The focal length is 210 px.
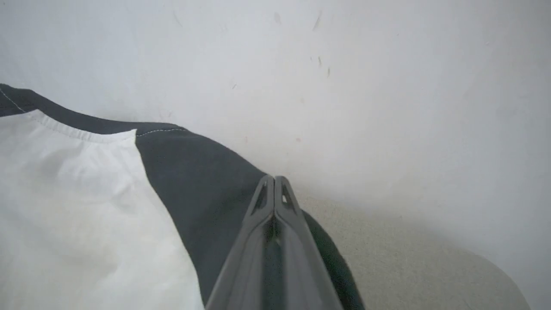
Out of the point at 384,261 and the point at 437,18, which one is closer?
the point at 437,18

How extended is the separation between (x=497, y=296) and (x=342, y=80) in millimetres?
405

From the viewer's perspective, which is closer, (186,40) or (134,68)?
(186,40)

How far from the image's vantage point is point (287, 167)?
52.1cm

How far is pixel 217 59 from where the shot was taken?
0.408 metres

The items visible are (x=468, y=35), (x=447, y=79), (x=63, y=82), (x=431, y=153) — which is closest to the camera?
(x=468, y=35)

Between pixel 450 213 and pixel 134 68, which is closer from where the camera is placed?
pixel 450 213

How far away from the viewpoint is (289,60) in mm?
356

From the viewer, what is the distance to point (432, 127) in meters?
0.331

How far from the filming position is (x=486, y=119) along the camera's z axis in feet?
0.964

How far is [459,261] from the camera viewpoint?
0.331 m

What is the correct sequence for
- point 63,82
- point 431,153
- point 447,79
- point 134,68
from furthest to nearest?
point 63,82 → point 134,68 → point 431,153 → point 447,79

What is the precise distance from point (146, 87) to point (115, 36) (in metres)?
0.125

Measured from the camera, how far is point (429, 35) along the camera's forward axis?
26.4 centimetres

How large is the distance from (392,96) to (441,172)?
0.574 ft

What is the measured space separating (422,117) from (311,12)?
9.18 inches

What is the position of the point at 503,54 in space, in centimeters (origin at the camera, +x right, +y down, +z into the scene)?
(28.3, -12.3, 24.3)

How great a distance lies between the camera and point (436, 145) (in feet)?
1.136

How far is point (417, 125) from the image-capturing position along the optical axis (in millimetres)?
338

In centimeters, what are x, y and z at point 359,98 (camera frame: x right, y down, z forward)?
(14.2, -9.3, 34.9)

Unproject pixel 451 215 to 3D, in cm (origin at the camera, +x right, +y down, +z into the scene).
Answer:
(36.2, 12.5, 42.0)

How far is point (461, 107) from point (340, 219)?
0.808 feet

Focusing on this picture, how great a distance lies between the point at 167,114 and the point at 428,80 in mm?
580
